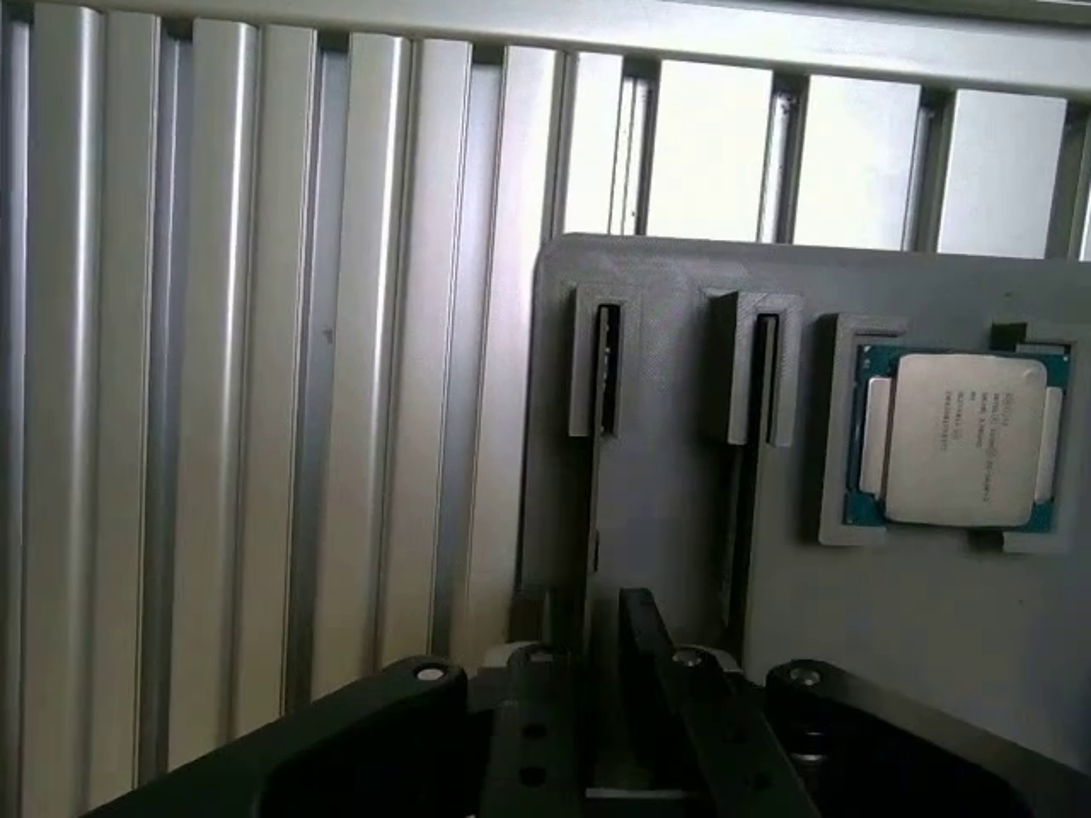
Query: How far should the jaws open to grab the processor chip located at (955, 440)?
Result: That'd be about 1.5 inches.
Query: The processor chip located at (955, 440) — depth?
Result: Somewhere near 6.4 inches.
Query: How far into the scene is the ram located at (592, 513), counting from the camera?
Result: 6.2 inches or so.
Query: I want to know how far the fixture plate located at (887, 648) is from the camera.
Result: 7.1 inches.
